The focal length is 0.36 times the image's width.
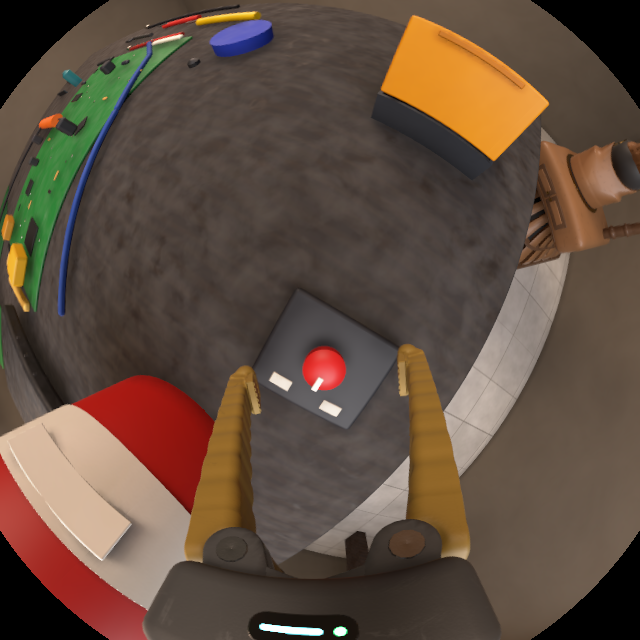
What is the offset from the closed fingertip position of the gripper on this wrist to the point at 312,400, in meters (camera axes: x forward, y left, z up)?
(0.046, 0.017, -0.044)

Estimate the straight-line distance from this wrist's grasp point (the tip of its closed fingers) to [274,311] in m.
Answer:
0.105

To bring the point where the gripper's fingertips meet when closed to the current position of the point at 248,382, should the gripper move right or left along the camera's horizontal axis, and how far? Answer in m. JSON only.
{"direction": "left", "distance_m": 0.069}

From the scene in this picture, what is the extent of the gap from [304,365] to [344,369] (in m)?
0.044

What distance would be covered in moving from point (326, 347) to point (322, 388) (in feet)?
0.152

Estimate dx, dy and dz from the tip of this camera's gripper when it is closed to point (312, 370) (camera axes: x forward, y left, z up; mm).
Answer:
(16, 15, 1)

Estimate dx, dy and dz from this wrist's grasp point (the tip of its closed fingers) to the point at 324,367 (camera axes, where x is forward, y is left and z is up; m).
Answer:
(0.014, 0.003, 0.005)

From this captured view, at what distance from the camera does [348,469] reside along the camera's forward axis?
30.1cm

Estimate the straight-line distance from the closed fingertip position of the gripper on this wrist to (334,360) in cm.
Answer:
2.2

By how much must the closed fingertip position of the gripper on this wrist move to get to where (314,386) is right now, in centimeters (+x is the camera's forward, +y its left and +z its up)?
(1.4, 1.3, -1.6)

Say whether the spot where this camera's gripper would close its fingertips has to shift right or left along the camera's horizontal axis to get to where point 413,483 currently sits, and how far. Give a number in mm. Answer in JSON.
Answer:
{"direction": "right", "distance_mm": 25}

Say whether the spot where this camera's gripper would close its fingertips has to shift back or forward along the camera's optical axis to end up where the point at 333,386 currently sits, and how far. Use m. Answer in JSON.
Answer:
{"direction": "forward", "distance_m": 0.022}

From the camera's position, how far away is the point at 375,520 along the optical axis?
1200 mm

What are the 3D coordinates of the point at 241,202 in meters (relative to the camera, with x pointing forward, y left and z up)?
(0.265, 0.103, 0.155)

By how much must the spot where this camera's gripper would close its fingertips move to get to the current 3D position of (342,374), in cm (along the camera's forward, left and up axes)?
(2.0, -1.7, -0.4)

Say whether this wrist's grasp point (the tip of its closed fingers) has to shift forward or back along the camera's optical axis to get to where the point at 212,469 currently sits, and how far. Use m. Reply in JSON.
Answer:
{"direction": "back", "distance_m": 0.150}

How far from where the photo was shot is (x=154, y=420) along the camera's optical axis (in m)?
0.210

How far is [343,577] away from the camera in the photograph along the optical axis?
0.028m

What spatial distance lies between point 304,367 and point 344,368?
4.4 centimetres

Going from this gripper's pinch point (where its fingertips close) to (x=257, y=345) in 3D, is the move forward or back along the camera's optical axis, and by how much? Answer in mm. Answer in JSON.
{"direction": "forward", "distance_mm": 56}
